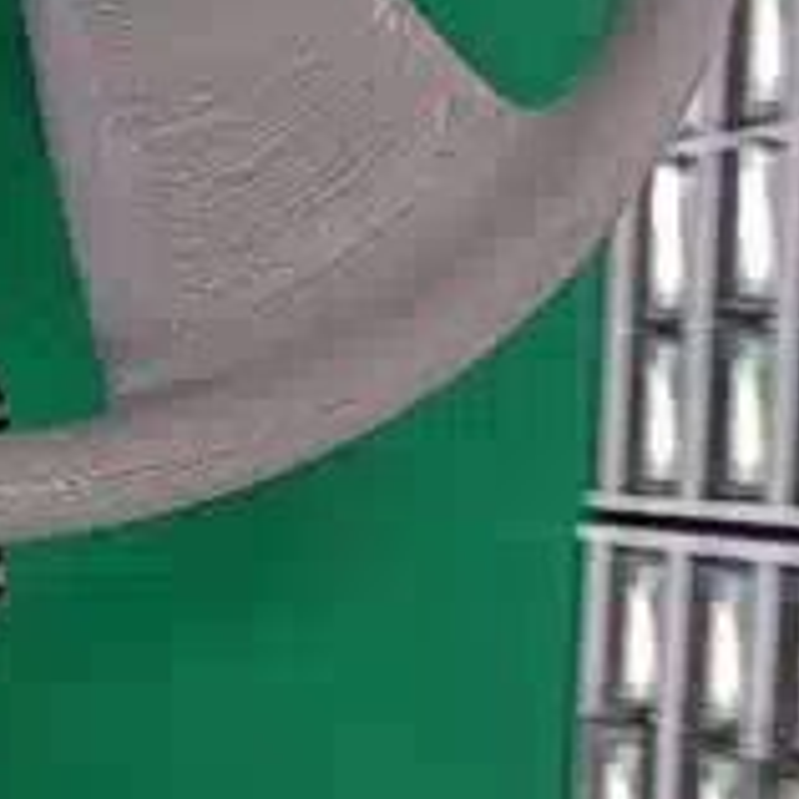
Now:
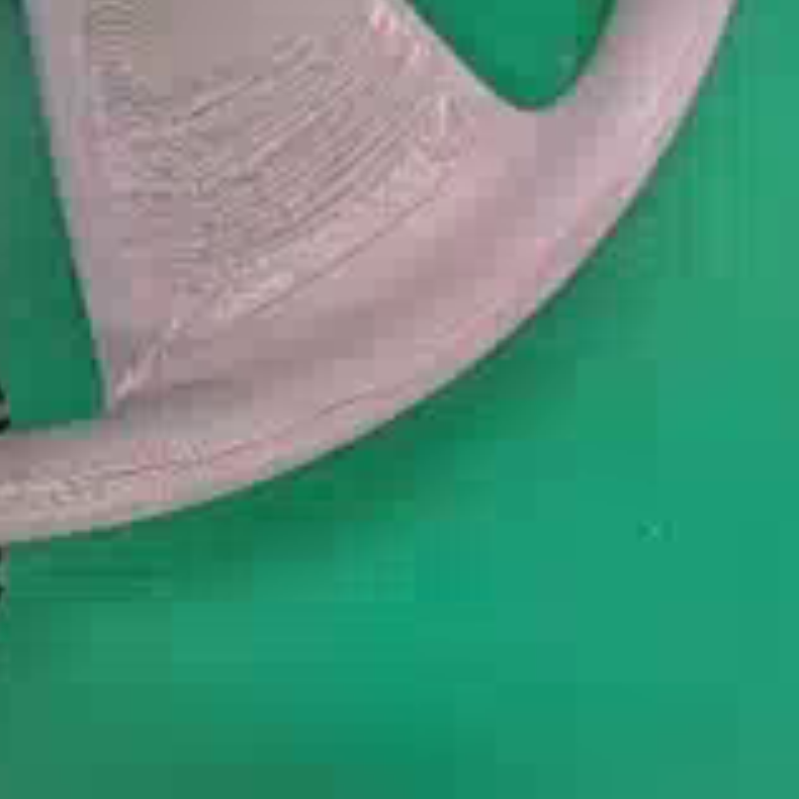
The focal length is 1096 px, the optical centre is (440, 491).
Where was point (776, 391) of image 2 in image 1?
hidden
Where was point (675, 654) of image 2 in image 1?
[176, 537]
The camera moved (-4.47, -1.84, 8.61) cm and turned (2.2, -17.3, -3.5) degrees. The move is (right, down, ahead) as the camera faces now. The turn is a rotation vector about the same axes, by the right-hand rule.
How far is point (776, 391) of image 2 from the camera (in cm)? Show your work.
In image 1: hidden, so can't triangulate
Estimated depth ≈ 32.9 cm
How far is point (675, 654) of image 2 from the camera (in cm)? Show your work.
In image 1: (176, 537)
Lens distortion: small
With the camera's turn undone = (176, 537) rotated by (-2.2, 17.3, 3.5) degrees = (508, 572)
Shift in x = 508 - 675 = -167 px
Pixels from centre = 508 - 440 = 68 px
Depth = (focal length · move right - pixels from centre · move ahead) / shift = (1096 · (-4.47) - 68 · 8.61) / (-167) = (-4899.12 - 585.48) / (-167) = -5484.6 / (-167) = 32.8 cm
